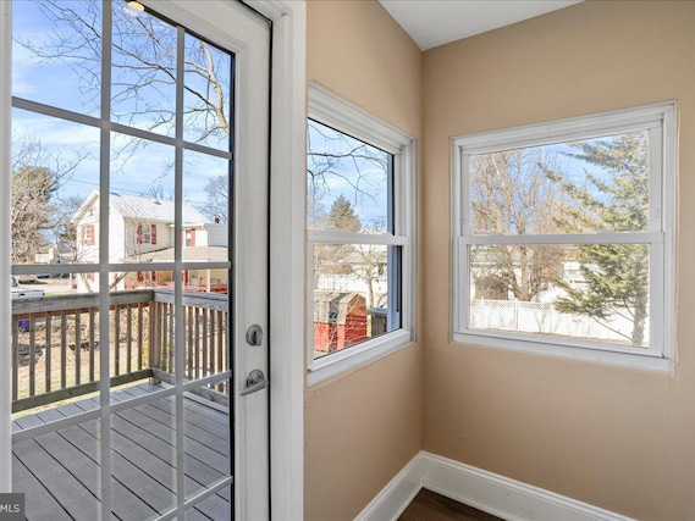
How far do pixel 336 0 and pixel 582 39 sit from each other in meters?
1.20

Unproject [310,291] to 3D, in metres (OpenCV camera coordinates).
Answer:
(-0.15, 0.12, 1.48)

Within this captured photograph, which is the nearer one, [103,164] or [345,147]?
[103,164]

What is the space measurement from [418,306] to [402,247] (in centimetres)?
36

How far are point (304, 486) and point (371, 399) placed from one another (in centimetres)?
52

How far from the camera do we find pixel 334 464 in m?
1.53

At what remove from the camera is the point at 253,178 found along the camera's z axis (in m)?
1.21

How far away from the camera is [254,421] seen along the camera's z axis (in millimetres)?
1236

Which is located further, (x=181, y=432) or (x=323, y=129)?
(x=323, y=129)

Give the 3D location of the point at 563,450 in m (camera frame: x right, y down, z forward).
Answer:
(1.06, 0.94, 1.91)

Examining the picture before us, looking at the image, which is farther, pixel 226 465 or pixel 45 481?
pixel 226 465

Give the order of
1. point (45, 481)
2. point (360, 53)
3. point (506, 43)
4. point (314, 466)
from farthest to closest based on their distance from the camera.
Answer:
point (506, 43)
point (360, 53)
point (314, 466)
point (45, 481)

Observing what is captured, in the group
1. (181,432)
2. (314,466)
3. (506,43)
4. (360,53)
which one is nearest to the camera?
(181,432)

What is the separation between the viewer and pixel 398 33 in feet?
6.50

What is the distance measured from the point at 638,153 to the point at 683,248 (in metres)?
0.48

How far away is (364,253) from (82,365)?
1.29 m

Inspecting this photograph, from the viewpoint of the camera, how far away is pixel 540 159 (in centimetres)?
203

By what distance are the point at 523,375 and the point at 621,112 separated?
133cm

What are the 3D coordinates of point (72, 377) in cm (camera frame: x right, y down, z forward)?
(-61, 26, 81)

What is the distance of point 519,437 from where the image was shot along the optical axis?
6.57ft

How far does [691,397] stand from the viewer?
1664 millimetres

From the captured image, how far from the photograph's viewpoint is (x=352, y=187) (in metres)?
1.79

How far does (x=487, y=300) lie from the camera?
2.17m
